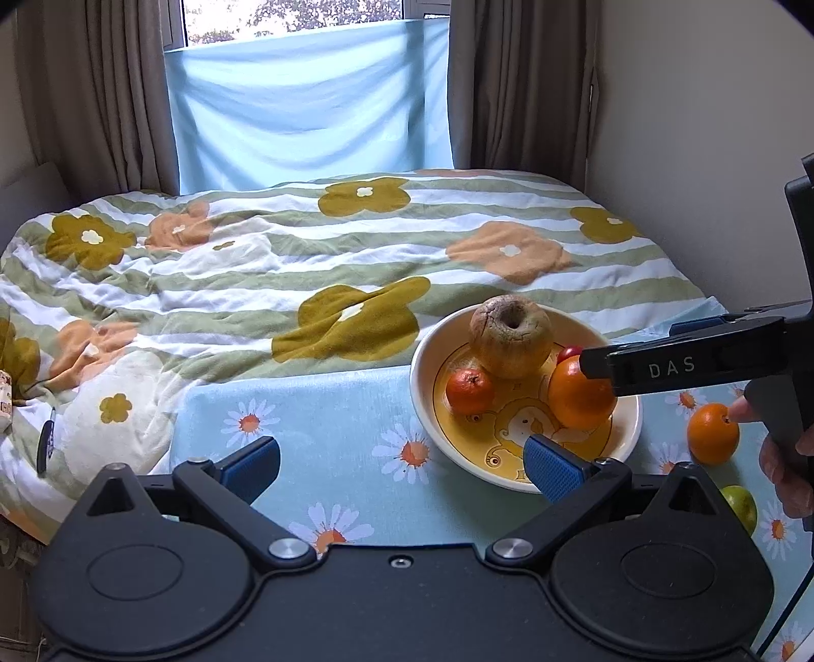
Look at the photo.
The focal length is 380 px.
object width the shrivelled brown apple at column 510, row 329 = 6.9 centimeters.
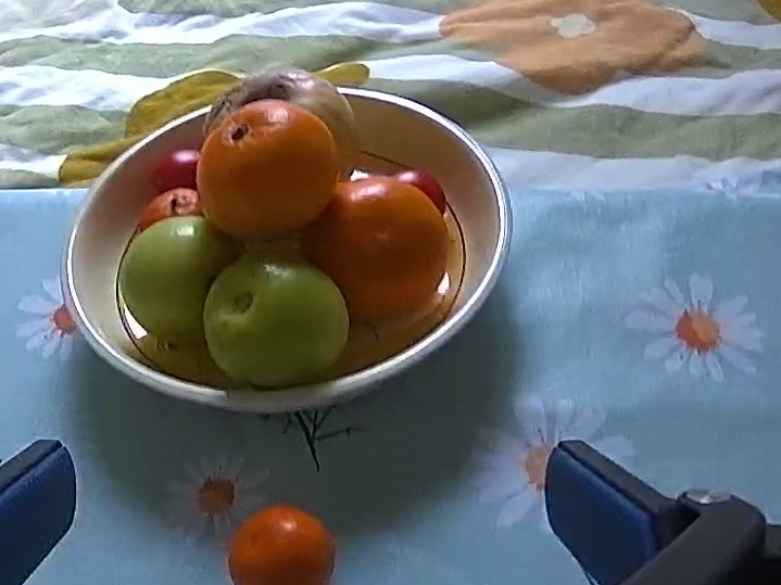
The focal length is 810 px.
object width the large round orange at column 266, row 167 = 5.3 centimeters.
